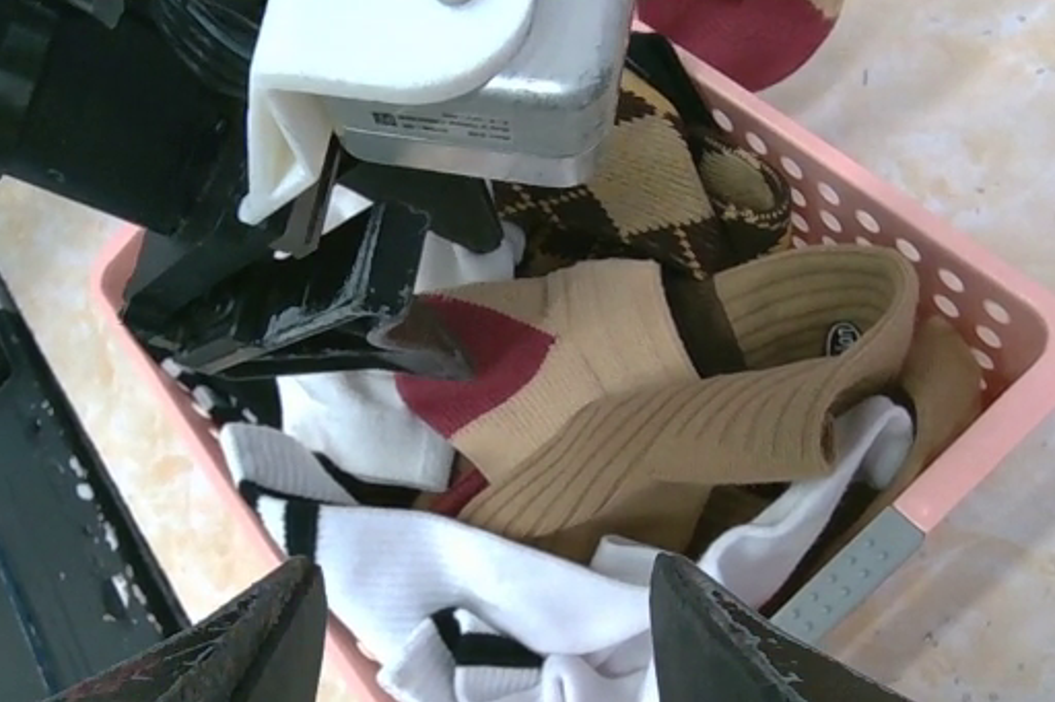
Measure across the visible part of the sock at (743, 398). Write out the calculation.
True span ≈ 12.3 cm
Opposite edges: (566, 554), (902, 260)
Span in pixels = √((902 - 566)² + (554 - 260)²) = 446 px
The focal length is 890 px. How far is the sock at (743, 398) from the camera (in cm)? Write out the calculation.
Distance = focal length × true span / span in pixels = 890 × 12.3 / 446 = 24.5 cm
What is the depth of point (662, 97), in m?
0.268
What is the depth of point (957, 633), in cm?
28.1
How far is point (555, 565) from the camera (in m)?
0.259
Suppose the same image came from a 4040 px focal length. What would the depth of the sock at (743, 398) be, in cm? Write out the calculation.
Distance = focal length × true span / span in pixels = 4040 × 12.3 / 446 = 111.4 cm
